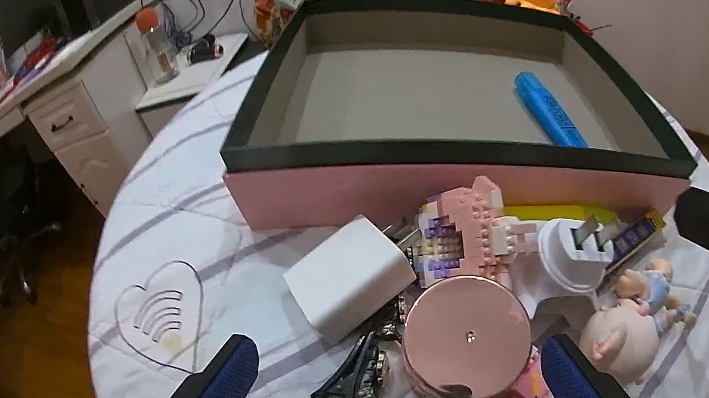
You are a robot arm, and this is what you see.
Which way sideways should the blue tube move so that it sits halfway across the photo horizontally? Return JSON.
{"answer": "left"}

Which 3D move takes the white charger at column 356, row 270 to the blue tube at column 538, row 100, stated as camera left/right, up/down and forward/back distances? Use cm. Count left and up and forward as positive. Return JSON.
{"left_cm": -13.1, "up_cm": 12.5, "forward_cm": 9.6}

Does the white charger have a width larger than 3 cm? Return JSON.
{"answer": true}

